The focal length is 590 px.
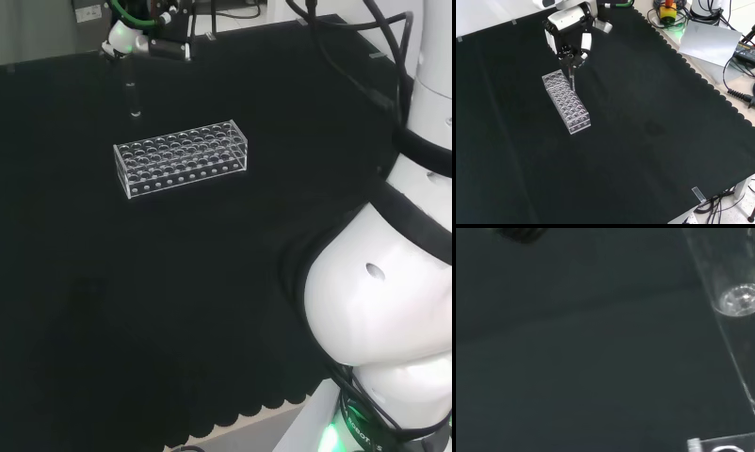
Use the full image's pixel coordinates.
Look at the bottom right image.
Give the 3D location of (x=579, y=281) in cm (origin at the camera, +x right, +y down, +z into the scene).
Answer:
(-2.4, -5.4, 54.7)

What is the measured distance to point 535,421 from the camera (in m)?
0.45

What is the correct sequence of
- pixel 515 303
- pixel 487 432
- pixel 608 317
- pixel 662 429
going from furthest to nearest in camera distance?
1. pixel 515 303
2. pixel 608 317
3. pixel 487 432
4. pixel 662 429

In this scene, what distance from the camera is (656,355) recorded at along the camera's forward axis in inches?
18.24

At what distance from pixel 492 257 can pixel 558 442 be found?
0.25 m

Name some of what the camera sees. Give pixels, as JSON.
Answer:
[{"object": "tube", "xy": [735, 274]}]

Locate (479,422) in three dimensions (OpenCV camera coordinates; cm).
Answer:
(-10.1, 6.6, 46.9)

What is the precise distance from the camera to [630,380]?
1.489ft

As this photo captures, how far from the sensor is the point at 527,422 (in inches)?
17.94

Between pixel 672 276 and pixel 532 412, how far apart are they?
0.17 metres

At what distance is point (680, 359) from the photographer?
1.491 ft

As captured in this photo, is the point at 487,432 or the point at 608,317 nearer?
the point at 487,432

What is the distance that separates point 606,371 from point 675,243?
0.15 metres

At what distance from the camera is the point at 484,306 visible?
0.56m

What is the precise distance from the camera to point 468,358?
52.2cm

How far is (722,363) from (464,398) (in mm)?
211

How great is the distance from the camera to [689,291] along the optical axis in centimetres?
49.8

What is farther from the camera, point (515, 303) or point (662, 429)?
point (515, 303)
